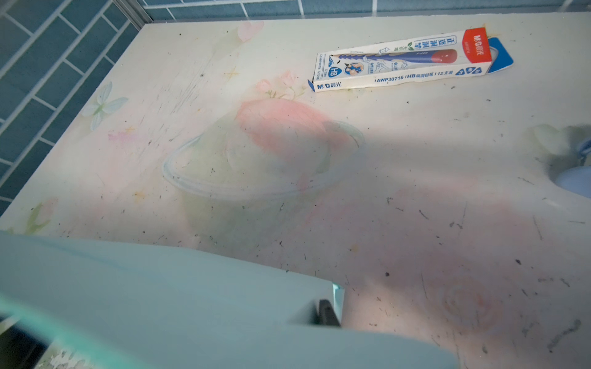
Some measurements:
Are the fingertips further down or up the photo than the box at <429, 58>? The fingertips are further down in the photo.
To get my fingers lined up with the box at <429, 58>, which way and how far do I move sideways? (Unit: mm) Just about 144 mm to the right.
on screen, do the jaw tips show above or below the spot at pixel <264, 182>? The jaw tips appear below the spot at pixel <264, 182> in the image.
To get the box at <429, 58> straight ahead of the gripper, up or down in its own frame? Shift up.
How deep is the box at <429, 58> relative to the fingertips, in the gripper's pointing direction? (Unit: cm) Around 20.2 cm to go.
